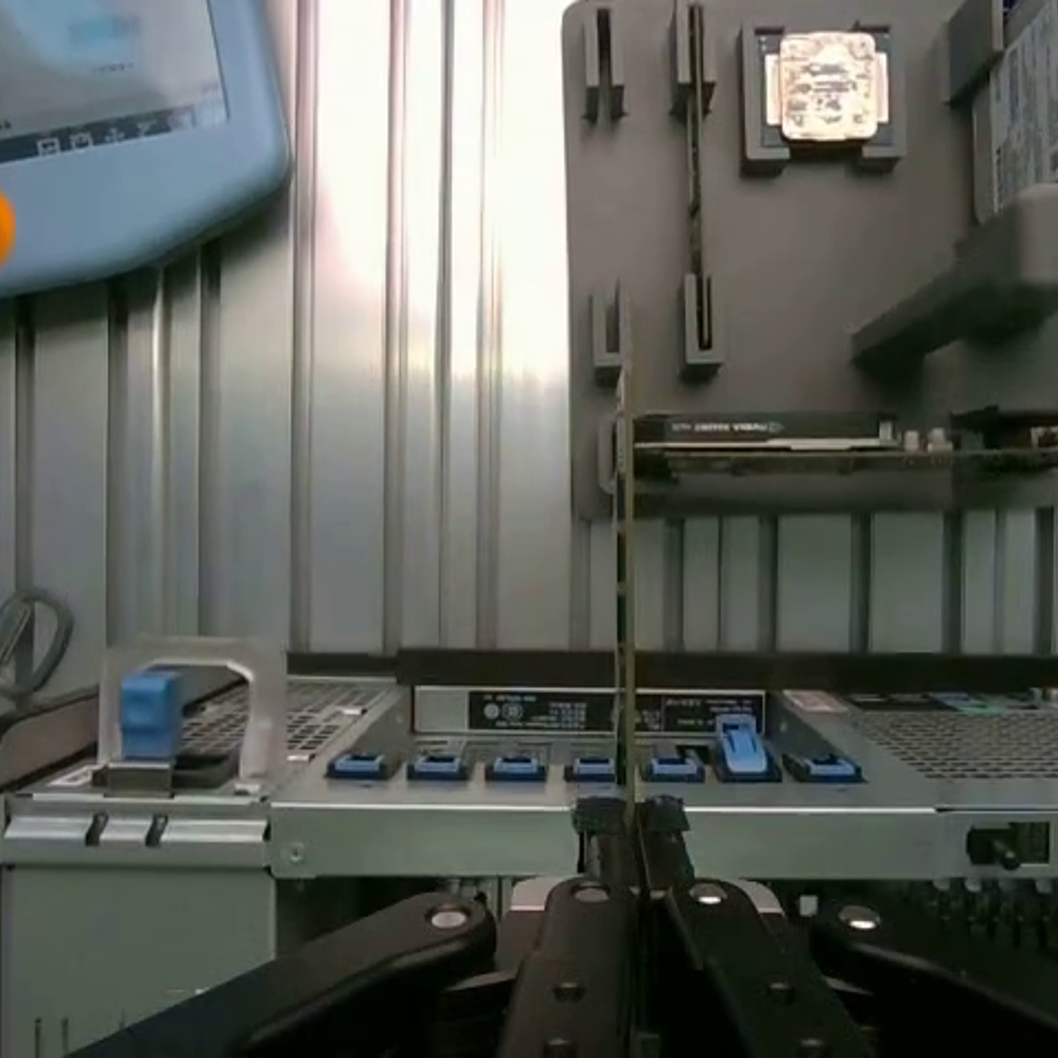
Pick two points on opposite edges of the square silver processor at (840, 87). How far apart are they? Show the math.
True size ≈ 4.4 cm
Endpoints: (779, 87), (887, 87)
Size in the image = 887 - 779 = 108 px
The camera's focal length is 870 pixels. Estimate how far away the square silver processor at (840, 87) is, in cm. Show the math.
Distance = focal length · true size / size in the image = 870 · 4.4 / 108 = 35.4 cm
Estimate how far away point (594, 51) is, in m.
0.341
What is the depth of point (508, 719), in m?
0.352
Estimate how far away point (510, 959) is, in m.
0.100
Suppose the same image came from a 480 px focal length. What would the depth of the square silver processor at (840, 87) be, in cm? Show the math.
Distance = focal length · true size / size in the image = 480 · 4.4 / 108 = 19.6 cm
